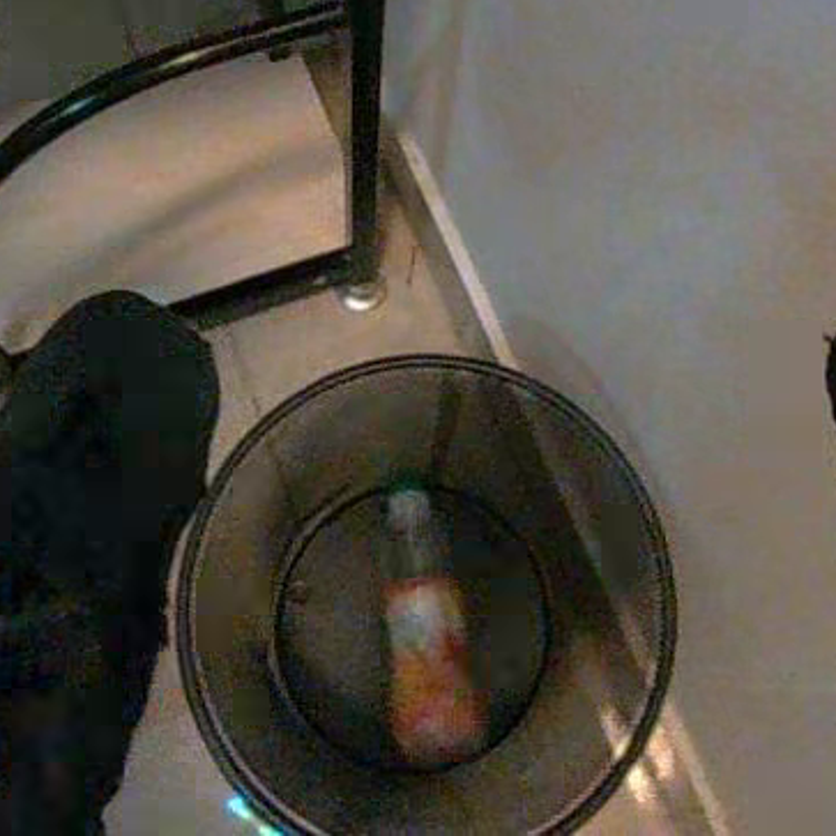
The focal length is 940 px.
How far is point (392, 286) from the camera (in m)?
0.836
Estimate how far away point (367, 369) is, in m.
0.540
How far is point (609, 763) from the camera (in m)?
0.469
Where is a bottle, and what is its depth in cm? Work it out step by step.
Pixel: (436, 703)
Opposite edges: (427, 495), (439, 766)
Size in pixels = sqrt((439 - 427)^2 + (766 - 495)^2) = 271 px
Actual size: about 18.7 cm
Distance = focal length * actual size / size in pixels = 940 * 18.7 / 271 = 64.9 cm
